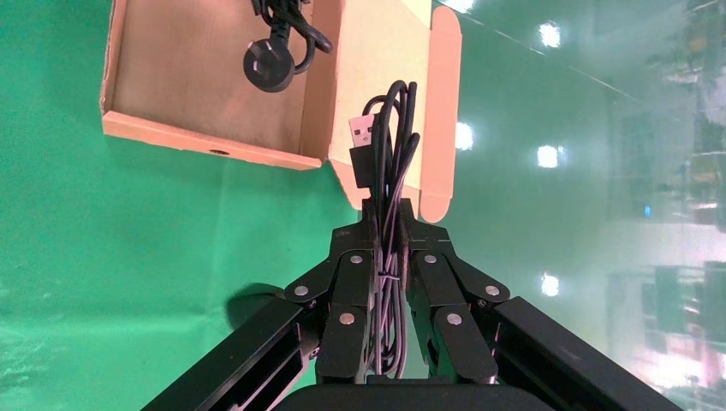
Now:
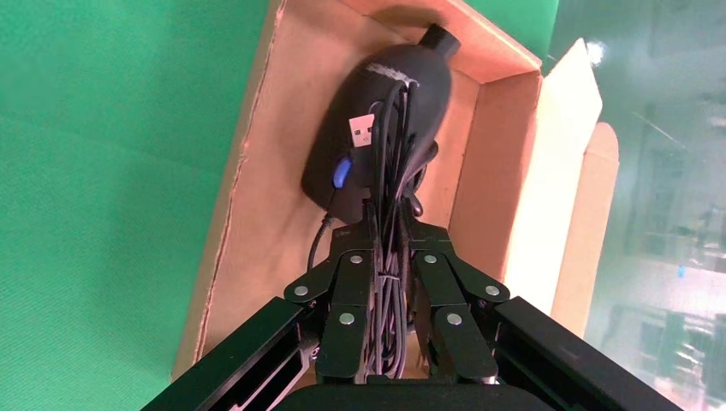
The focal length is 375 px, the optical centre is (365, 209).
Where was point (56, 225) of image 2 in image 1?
[20, 28]
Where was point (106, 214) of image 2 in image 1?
[51, 26]
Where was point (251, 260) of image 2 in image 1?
[152, 67]
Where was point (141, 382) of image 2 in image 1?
[87, 132]
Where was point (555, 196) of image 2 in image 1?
[398, 55]
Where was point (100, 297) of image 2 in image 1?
[54, 75]
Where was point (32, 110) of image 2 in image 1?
out of view
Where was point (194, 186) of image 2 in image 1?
[107, 17]
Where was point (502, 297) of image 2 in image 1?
on the gripper
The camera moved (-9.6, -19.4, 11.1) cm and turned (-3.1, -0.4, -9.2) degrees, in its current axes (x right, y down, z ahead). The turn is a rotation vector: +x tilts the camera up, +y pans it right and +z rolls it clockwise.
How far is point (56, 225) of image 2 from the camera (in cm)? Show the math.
Same point in image 1: (20, 28)
Lens distortion: small
Corrected for the turn = (20, 28) rotated by (3.1, 0.4, 9.2) degrees = (50, -51)
Shift in y = -51 - 225 = -276 px
Pixels from centre = -51 - 209 = -260 px
Depth = (focal length * move down - pixels from centre * move ahead) / shift = (375 * (-19.4) - (-260) * 11.1) / (-276) = (-7275 - (-2886)) / (-276) = -4389 / (-276) = 15.9 cm
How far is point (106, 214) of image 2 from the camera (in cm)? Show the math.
Same point in image 1: (51, 26)
Lens distortion: small
Corrected for the turn = (51, 26) rotated by (3.1, 0.4, 9.2) degrees = (81, -48)
Shift in y = -48 - 214 = -262 px
Pixels from centre = -48 - 209 = -257 px
Depth = (focal length * move down - pixels from centre * move ahead) / shift = (375 * (-19.4) - (-257) * 11.1) / (-262) = (-7275 - (-2852.7)) / (-262) = -4422.3 / (-262) = 16.9 cm
